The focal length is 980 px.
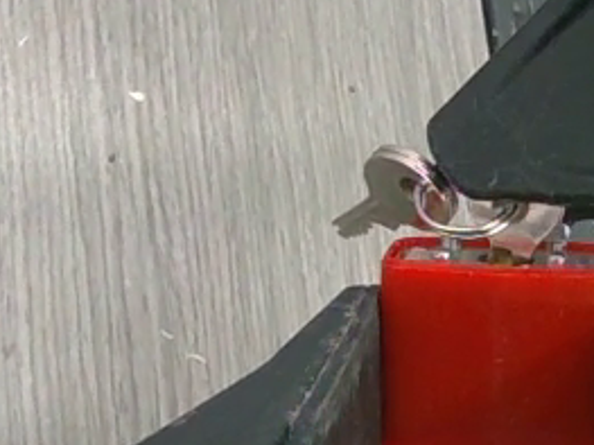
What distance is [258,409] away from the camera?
0.326 feet

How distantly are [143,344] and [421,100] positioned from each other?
0.12 metres

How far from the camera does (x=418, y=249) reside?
0.14 m

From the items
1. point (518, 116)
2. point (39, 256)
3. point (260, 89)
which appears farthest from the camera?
point (260, 89)

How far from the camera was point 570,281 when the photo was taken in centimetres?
12.6

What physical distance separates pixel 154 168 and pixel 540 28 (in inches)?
7.35

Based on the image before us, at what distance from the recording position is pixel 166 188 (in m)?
0.30

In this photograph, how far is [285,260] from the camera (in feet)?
1.00

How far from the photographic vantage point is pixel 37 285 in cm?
27.8

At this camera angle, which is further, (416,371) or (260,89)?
(260,89)

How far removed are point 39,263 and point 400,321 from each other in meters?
0.17

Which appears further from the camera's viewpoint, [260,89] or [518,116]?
[260,89]

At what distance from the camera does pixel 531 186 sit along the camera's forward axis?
0.13m

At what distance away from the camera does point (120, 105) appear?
11.73 inches

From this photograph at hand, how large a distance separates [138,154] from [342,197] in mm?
64

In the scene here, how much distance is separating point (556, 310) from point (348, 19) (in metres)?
0.22

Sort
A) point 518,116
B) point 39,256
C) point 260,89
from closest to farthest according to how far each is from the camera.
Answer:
point 518,116
point 39,256
point 260,89

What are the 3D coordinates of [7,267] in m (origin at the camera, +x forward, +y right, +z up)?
(0.276, -0.073, -0.012)

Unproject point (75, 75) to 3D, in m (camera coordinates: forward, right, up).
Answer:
(0.295, -0.061, 0.042)

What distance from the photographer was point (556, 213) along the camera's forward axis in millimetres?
133

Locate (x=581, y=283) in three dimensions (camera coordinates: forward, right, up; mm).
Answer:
(126, 38, -8)

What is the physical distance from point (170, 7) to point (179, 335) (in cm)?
10.0
